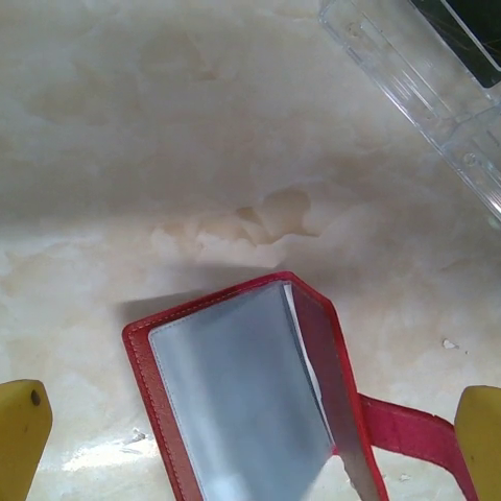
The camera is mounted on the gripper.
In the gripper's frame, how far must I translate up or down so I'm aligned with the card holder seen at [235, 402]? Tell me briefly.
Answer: It's 0.077 meters down in the gripper's frame.
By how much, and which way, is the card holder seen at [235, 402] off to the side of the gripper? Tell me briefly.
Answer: It's 0.008 meters left.
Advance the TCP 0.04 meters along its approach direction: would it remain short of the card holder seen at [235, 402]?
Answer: yes
